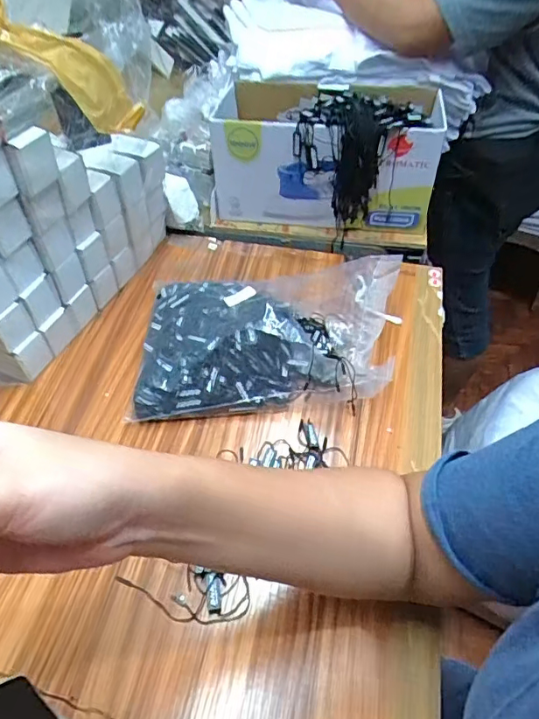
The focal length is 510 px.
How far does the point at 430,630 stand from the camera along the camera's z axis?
0.375 metres

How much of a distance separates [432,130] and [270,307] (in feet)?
0.977

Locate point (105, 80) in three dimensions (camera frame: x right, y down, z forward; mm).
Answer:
(-147, -250, 458)

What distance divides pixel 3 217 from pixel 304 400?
1.039ft

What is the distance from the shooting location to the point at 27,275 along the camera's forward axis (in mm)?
488

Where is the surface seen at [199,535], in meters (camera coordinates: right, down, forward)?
(-0.034, 0.084, 0.243)

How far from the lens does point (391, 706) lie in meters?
0.343

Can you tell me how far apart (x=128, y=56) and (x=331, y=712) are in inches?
23.20

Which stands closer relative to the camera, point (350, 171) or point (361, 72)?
point (350, 171)

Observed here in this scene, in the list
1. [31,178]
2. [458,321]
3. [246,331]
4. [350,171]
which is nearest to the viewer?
[31,178]

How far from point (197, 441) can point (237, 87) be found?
1.543ft

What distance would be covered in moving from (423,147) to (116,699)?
60.2 centimetres

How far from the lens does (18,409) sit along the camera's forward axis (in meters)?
0.517

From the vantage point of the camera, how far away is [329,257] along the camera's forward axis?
66.1 centimetres

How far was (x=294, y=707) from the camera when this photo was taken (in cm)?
34.5

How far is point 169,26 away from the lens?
1.023 m

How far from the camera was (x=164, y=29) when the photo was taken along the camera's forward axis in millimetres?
1016

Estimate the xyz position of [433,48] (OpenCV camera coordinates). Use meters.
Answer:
(0.222, -0.421, 0.691)

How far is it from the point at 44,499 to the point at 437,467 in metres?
0.236

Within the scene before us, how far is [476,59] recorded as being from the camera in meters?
0.708

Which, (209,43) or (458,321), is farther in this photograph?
(458,321)

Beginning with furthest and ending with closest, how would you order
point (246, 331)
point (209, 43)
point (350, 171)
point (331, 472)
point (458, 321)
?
point (458, 321)
point (209, 43)
point (350, 171)
point (246, 331)
point (331, 472)

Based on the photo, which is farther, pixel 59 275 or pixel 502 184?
pixel 502 184
